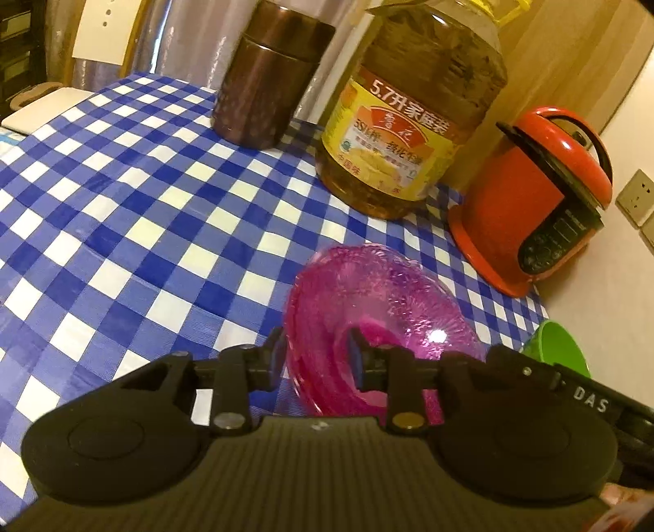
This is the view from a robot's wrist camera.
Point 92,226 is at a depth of 21 cm.
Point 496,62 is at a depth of 24 cm.
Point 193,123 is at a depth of 37 cm.
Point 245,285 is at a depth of 25 cm.
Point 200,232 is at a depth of 26 cm.
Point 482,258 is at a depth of 42 cm.
